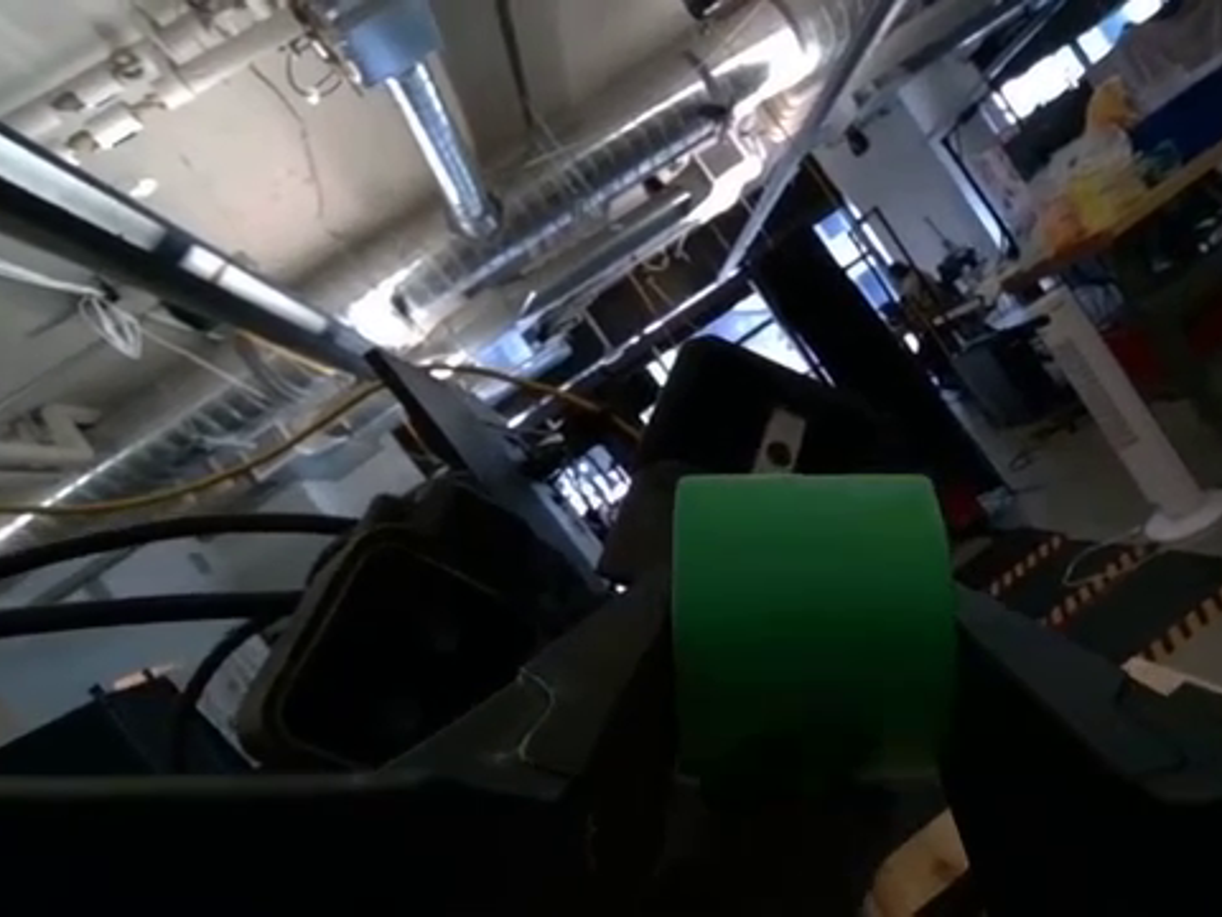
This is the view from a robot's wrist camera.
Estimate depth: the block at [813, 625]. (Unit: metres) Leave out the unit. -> 0.089
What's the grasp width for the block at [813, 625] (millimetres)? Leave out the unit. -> 31
